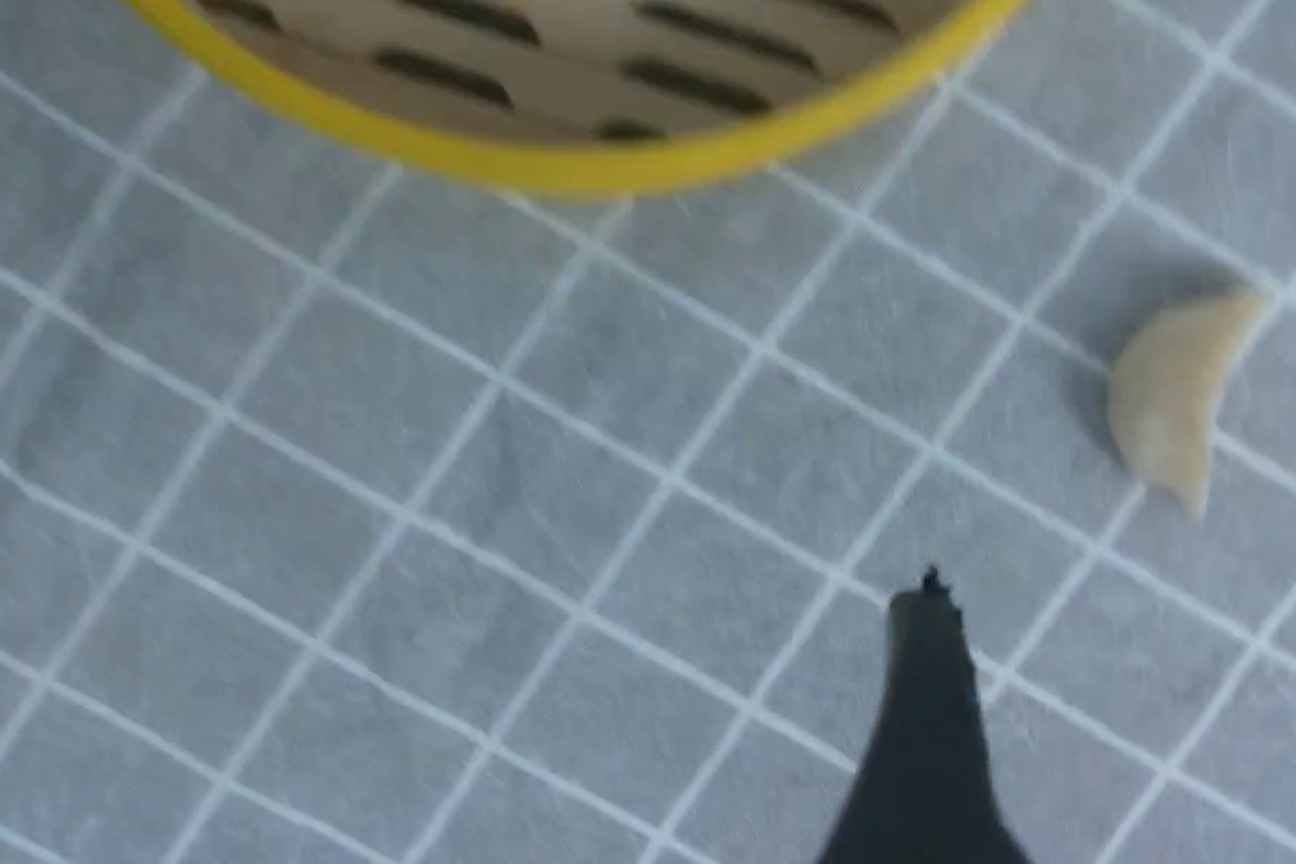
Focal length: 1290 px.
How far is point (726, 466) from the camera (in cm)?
30.5
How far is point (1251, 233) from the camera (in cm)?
30.6
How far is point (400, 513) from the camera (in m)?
0.30
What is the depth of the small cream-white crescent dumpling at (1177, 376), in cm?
30.2
